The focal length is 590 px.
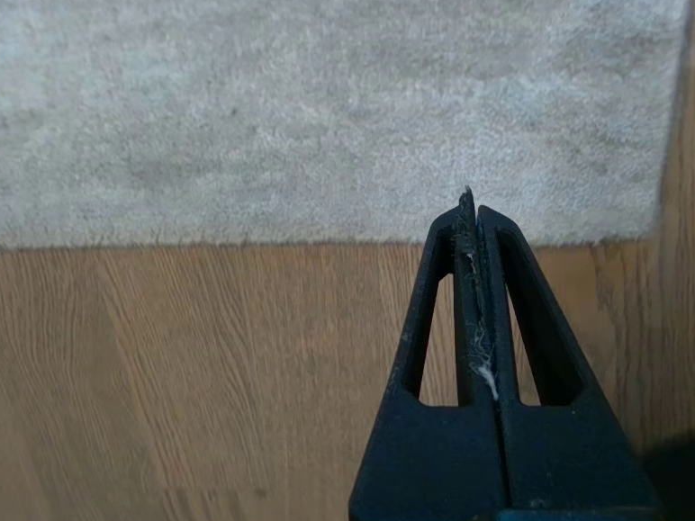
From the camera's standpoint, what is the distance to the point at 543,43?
16.02 inches

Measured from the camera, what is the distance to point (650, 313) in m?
0.489

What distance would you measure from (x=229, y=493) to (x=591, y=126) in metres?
0.526

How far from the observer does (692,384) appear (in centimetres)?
50.9

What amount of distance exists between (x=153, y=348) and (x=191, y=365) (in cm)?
3.9

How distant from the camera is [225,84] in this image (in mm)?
462

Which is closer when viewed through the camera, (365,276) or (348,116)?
(348,116)

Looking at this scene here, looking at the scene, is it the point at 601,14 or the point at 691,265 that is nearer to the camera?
the point at 601,14

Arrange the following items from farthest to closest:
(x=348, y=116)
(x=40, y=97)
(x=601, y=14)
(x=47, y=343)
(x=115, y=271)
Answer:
1. (x=47, y=343)
2. (x=115, y=271)
3. (x=40, y=97)
4. (x=348, y=116)
5. (x=601, y=14)

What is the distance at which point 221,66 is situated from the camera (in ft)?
1.501

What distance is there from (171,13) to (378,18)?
15.5 centimetres

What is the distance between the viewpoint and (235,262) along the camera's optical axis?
53.3cm

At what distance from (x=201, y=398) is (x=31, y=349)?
17.4cm

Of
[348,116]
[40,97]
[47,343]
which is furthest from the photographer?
[47,343]

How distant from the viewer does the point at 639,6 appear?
38.6 centimetres

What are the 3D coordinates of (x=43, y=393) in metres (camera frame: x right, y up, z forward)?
(-0.309, -0.138, 0.641)

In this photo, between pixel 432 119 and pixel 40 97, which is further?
pixel 40 97

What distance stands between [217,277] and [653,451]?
0.454 meters

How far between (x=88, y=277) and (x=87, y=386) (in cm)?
12.7

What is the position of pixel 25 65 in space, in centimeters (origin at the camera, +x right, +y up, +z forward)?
(-24.9, 15.3, 48.7)

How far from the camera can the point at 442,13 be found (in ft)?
1.359

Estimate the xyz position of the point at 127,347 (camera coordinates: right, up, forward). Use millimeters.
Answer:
(-211, -85, 595)

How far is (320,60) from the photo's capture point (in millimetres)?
443
